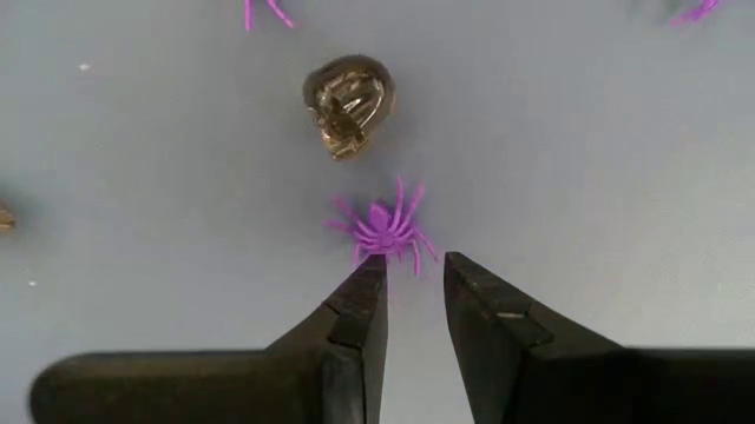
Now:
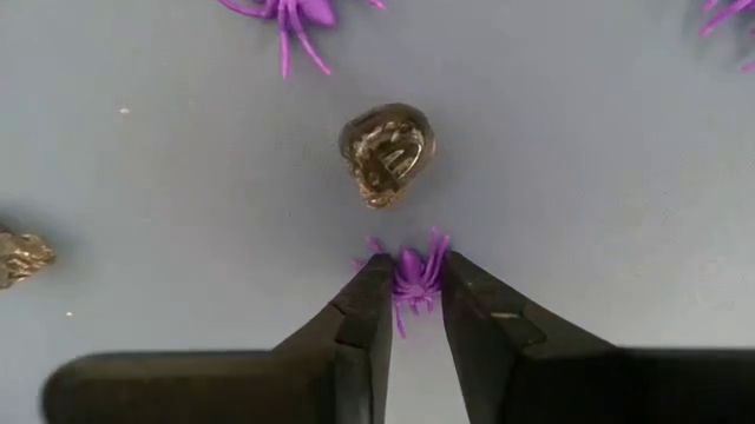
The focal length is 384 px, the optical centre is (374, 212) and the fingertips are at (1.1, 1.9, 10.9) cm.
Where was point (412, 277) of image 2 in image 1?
[380, 227]
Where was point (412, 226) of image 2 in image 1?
[377, 176]
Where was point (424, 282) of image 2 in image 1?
[392, 231]
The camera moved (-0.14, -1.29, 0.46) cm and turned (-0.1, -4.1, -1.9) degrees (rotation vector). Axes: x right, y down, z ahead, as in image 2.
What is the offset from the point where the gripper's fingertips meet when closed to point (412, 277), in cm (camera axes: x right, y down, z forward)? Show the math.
Same point in image 1: (380, 227)
Lens distortion: small
Corrected for the turn = (380, 227) rotated by (0.1, 4.1, 1.9) degrees = (407, 227)
Disparity in y = 227 - 277 = -50 px
Pixels from centre = 227 - 212 = 15 px
Depth = (focal length * move down - pixels from centre * move ahead) / disparity = (384 * (-1.29) - 15 * 0.46) / (-50) = (-495.36 - 6.9) / (-50) = -502.26 / (-50) = 10.0 cm
Right of the camera = (x - centre x) * depth / focal length = (412 - 374) * 10.0 / 384 = 1.0 cm
Down from the camera = (y - centre y) * depth / focal length = (277 - 212) * 10.0 / 384 = 1.7 cm
Offset = (right, down, depth) - fingertips = (1.0, 1.7, 10.0) - (1.1, 1.9, 10.9) = (-0.1, -0.2, -0.9) cm
Between the fingers? yes
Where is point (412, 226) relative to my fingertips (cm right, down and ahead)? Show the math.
Same point in image 1: (377, 176)
Lens distortion: small
Corrected for the turn = (377, 176) rotated by (0.1, 4.1, 1.9) degrees = (406, 176)
Disparity in y = 176 - 226 = -50 px
Pixels from centre = 176 - 212 = -36 px
Depth = (focal length * move down - pixels from centre * move ahead) / disparity = (384 * (-1.29) - (-36) * 0.46) / (-50) = (-495.36 - (-16.56)) / (-50) = -478.8 / (-50) = 9.6 cm
Right of the camera = (x - centre x) * depth / focal length = (412 - 374) * 9.6 / 384 = 1.0 cm
Down from the camera = (y - centre y) * depth / focal length = (226 - 212) * 9.6 / 384 = 0.4 cm
Offset = (right, down, depth) - fingertips = (1.0, 0.4, 9.6) - (1.1, 1.9, 10.9) = (-0.1, -1.5, -1.3) cm
Between the fingers? no
